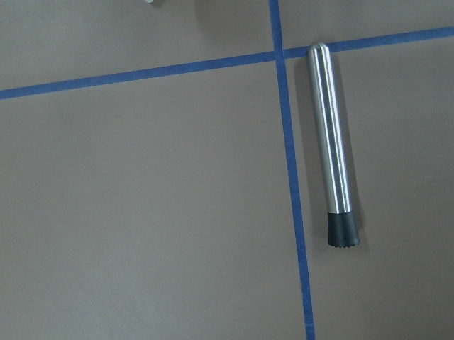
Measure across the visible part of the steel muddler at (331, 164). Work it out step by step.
Physical span: about 21.2 cm
Opposite edges: (313, 45), (344, 247)
Span in pixels = sqrt((344 - 313)^2 + (247 - 45)^2) = 204 px
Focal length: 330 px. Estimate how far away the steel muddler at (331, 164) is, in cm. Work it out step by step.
Distance = focal length * physical span / span in pixels = 330 * 21.2 / 204 = 34.3 cm
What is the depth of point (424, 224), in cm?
35.5
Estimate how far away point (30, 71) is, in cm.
36.5
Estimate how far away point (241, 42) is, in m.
0.349
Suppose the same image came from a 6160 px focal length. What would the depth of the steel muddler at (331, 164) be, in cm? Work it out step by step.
Distance = focal length * physical span / span in pixels = 6160 * 21.2 / 204 = 640.2 cm
